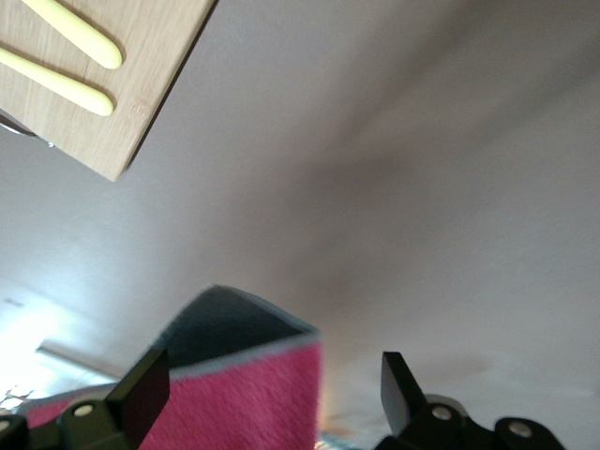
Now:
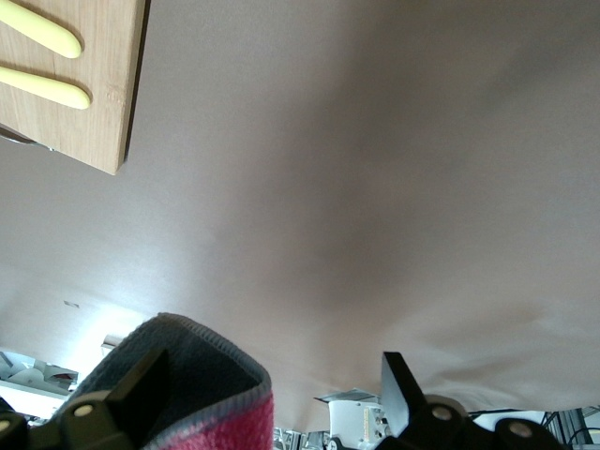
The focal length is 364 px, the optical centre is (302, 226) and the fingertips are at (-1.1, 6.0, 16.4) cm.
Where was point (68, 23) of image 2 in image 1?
[116, 37]
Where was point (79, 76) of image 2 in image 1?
[109, 85]
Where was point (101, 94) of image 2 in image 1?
[127, 105]
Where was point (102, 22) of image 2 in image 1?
[151, 43]
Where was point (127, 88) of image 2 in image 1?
[155, 105]
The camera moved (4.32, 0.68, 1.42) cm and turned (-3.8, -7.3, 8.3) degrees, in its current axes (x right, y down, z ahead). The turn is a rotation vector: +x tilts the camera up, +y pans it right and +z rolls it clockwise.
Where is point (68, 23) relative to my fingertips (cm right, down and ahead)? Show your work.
Same point in image 1: (116, 37)
Lens distortion: small
Without the rotation = (116, 37) rotated by (3.8, 7.3, -8.3) degrees = (140, 43)
Shift in x = 140 − 68 = 72 px
Pixels from centre = 140 − 302 = -162 px
Depth = (focal length × move right − pixels from centre × move ahead) ÷ shift = (364 × 4.32 − (-162) × 1.42) ÷ 72 = (1572.48 − (-230.04)) ÷ 72 = 1802.52 ÷ 72 = 25.0 cm
Right of the camera ≈ -16.2 cm
Down from the camera ≈ -14.1 cm
Offset = (right, down, depth) − fingertips = (-16.2, -14.1, 25.0) − (-1.1, 6.0, 16.4) = (-15.1, -20.1, 8.6) cm
Between the fingers? no
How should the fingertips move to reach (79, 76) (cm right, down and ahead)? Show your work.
Same point in image 1: (109, 85)
Lens distortion: small
Without the rotation = (109, 85) rotated by (3.8, 7.3, -8.3) degrees = (142, 91)
Shift in x = 142 − 79 = 63 px
Pixels from centre = 142 − 302 = -160 px
Depth = (focal length × move right − pixels from centre × move ahead) ÷ shift = (364 × 4.32 − (-160) × 1.42) ÷ 63 = (1572.48 − (-227.2)) ÷ 63 = 1799.68 ÷ 63 = 28.6 cm
Right of the camera ≈ -17.8 cm
Down from the camera ≈ -12.0 cm
Offset = (right, down, depth) − fingertips = (-17.8, -12.0, 28.6) − (-1.1, 6.0, 16.4) = (-16.7, -18.0, 12.2) cm
Between the fingers? no
